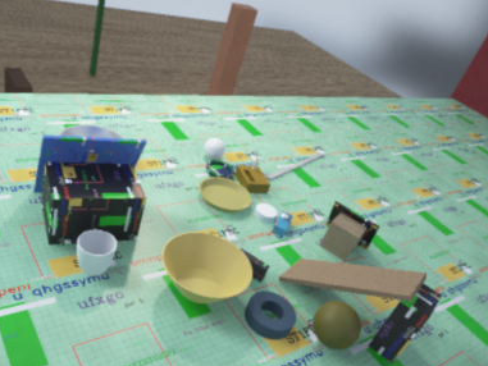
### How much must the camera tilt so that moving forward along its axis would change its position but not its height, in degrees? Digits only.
30

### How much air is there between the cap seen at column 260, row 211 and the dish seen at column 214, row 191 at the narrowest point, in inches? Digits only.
0.5

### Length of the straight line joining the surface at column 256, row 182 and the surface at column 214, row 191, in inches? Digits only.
3.4

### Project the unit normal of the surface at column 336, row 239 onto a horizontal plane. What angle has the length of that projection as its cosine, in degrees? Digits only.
0

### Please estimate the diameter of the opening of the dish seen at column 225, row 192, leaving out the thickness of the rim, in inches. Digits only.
3.6

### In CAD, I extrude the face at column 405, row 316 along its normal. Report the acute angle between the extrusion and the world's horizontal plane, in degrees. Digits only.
0

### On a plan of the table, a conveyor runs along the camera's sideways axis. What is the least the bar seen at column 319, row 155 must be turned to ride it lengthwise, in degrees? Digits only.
52

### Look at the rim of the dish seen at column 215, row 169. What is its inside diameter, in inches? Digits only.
2.0

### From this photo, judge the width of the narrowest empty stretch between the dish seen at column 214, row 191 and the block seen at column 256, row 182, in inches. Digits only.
0.3

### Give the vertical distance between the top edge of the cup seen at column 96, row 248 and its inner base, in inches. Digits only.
1.6

